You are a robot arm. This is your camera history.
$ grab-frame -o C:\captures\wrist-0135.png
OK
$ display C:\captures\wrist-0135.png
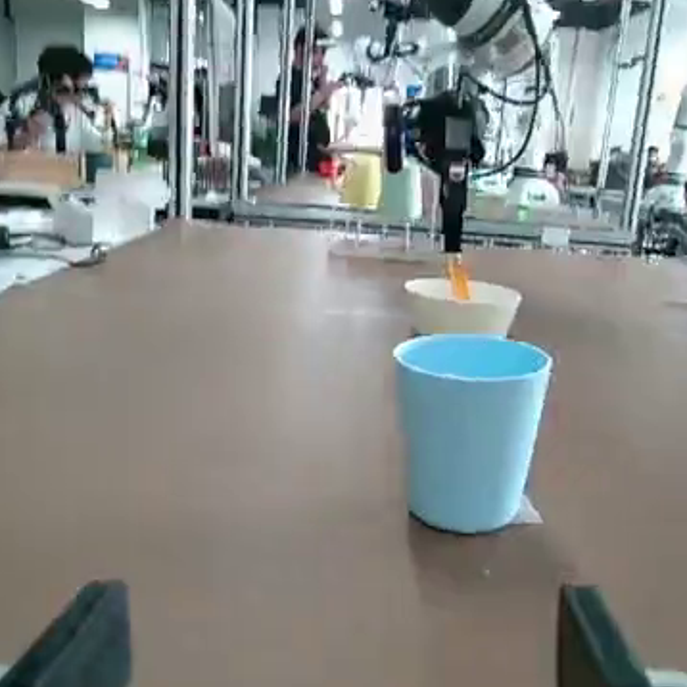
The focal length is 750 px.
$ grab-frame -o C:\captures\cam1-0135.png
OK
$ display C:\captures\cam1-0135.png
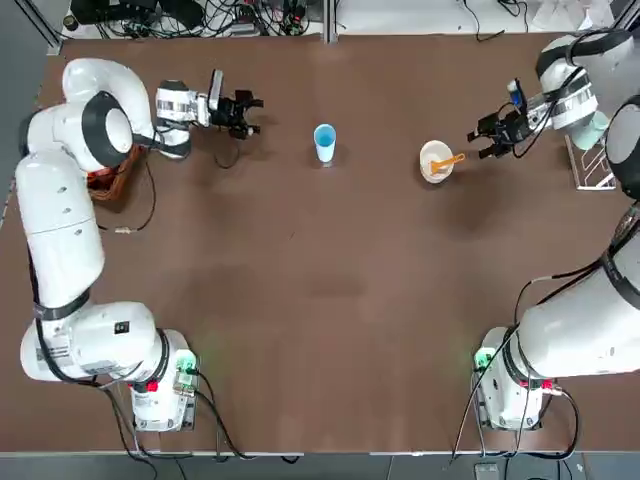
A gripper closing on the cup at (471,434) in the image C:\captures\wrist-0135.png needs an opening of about 6.5 centimetres.
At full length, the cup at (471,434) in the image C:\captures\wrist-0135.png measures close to 10.5 centimetres.
